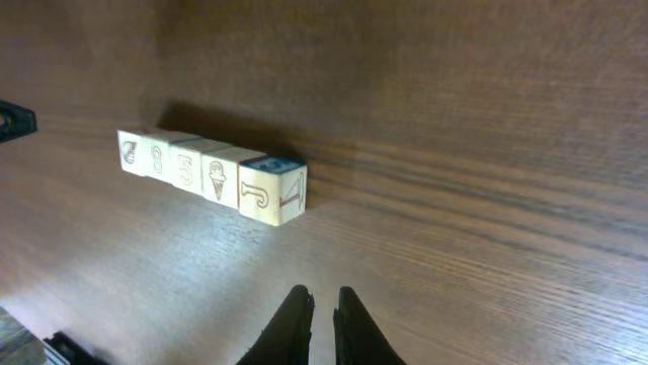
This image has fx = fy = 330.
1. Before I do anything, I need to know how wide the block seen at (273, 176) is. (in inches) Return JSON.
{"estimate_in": 1.5}
